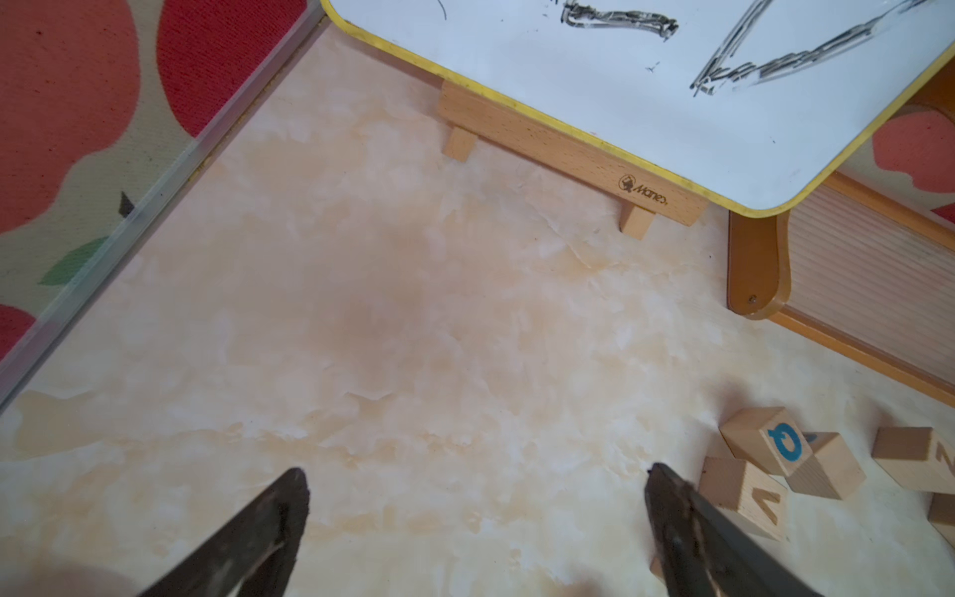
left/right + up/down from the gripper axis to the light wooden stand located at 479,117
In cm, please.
0.5 centimetres to the right, 8.5 centimetres up
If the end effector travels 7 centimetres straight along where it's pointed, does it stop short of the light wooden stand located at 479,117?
Yes
